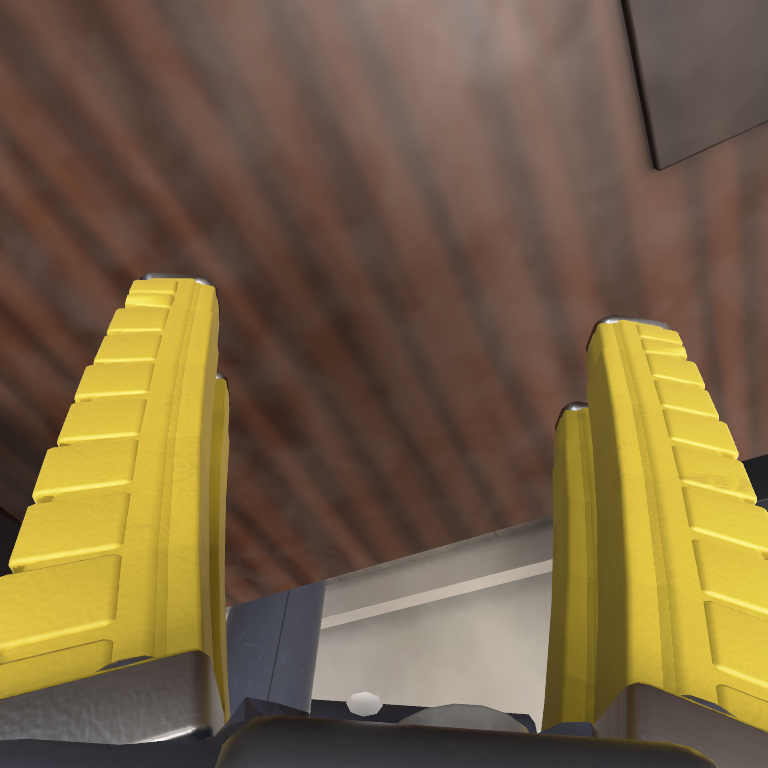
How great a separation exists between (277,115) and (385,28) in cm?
6.6

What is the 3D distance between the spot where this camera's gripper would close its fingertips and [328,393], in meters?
0.220

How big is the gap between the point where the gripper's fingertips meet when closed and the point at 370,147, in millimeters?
168

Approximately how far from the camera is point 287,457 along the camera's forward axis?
0.400 m

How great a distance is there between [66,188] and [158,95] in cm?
7.8

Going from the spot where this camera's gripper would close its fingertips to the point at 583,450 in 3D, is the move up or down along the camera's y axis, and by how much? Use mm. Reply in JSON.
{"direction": "down", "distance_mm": 23}

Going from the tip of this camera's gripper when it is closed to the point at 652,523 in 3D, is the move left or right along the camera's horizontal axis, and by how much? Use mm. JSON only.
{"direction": "right", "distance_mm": 37}

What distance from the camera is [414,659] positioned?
1.623 meters

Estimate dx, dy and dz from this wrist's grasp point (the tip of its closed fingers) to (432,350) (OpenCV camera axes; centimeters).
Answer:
(2.8, -1.7, 19.1)

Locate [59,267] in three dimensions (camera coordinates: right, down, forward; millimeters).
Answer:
(-199, -71, 310)

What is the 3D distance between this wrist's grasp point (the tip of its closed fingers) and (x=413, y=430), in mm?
237

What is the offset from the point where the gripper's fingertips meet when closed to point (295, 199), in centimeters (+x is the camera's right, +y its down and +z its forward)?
(-5.4, -9.8, 13.5)

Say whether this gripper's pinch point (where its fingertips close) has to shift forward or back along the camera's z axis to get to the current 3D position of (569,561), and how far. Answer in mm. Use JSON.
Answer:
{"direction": "back", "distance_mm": 38}

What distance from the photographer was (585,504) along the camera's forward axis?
0.399 feet

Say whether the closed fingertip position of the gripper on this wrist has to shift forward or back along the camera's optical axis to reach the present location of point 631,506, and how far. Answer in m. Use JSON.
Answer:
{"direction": "back", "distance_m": 0.065}

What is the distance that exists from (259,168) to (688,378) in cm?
23.9

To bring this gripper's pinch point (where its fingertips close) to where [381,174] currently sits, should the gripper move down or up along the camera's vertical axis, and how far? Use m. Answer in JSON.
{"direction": "up", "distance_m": 0.108}

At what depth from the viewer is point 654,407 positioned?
10.3 centimetres

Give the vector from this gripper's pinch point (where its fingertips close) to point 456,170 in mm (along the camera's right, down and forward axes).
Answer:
(34, -109, 124)

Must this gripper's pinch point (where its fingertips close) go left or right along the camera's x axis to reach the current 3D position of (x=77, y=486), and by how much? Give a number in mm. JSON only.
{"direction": "left", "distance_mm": 49}
